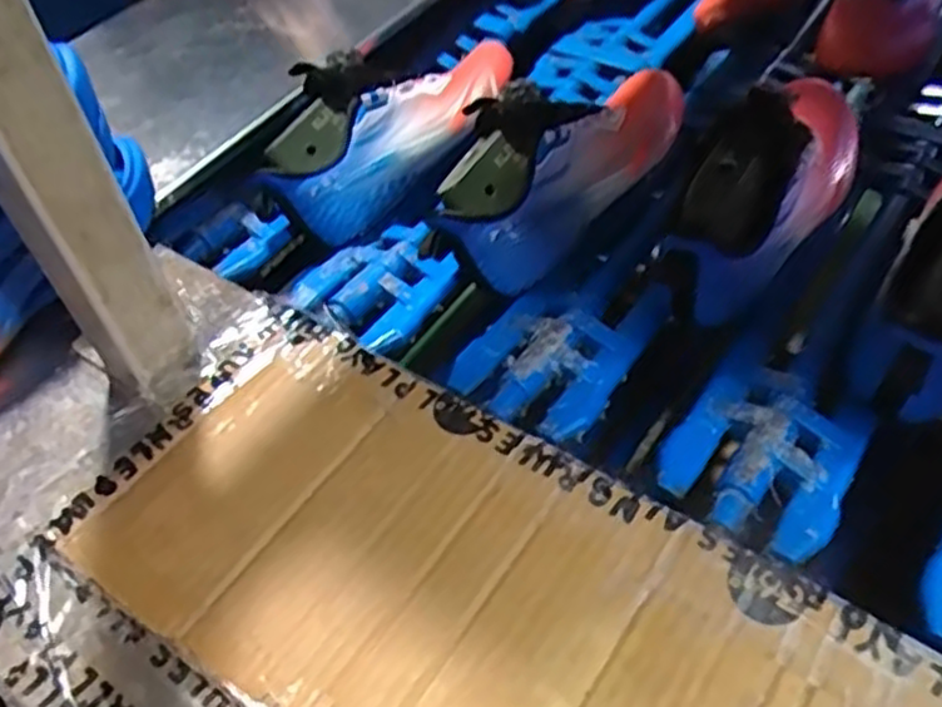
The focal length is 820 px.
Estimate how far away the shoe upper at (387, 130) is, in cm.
63.7
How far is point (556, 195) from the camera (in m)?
0.540
